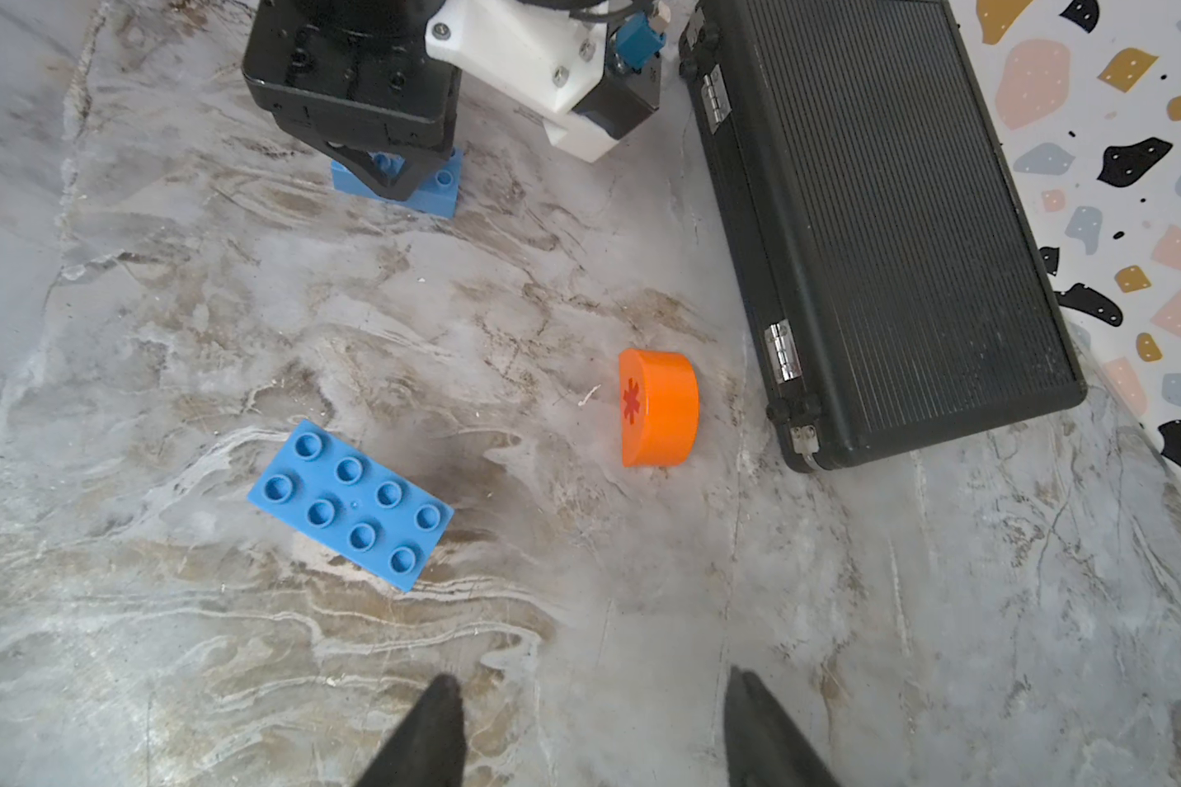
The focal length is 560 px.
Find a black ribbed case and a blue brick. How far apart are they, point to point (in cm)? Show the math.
Black ribbed case: at (900, 301), depth ~ 33.2 cm
Blue brick: at (339, 497), depth ~ 20.0 cm
Offset across the image ~ 28.6 cm
Depth offset = 33.2 - 20.0 = 13.2 cm
Distance = sqrt(offset across the image**2 + depth offset**2) = sqrt(28.6**2 + 13.2**2) = 31.5 cm
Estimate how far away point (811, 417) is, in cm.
31.2
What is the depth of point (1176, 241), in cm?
43.5
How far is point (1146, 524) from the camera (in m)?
0.457
